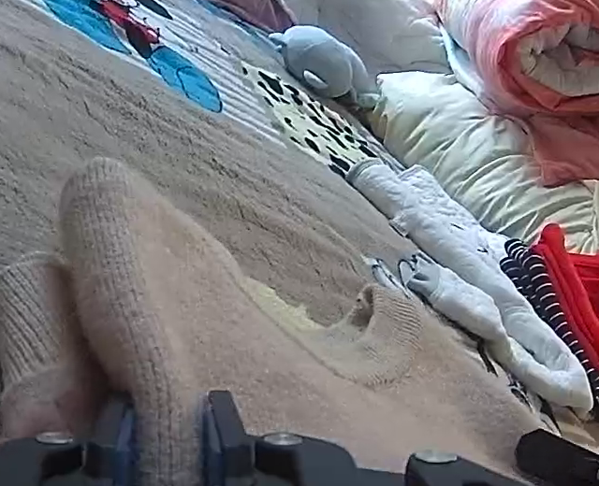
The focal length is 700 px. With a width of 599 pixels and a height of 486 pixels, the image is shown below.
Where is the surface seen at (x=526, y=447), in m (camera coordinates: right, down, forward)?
(0.091, 0.078, 0.255)

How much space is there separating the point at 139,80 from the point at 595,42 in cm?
71.7

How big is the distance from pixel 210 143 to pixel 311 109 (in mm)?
419

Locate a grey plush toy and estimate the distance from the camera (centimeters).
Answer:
(325, 61), 100.2 centimeters

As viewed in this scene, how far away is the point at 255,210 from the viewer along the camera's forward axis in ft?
1.366

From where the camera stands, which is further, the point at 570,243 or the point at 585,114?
the point at 585,114

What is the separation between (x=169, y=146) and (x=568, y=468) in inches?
11.11

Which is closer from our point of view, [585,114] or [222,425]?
[222,425]

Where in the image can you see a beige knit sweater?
(217,318)

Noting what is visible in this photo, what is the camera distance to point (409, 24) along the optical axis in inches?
48.13

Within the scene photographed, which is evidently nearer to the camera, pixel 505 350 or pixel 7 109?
pixel 7 109

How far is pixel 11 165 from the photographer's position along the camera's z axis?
26.4 cm

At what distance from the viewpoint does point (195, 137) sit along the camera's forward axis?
44.6cm

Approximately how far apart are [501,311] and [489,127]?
0.444 m

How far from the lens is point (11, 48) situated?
0.349m

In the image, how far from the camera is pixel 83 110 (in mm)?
355

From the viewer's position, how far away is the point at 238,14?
3.720 ft

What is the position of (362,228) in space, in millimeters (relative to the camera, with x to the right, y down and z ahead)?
(51, -12, 563)

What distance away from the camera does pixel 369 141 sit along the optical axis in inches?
38.59
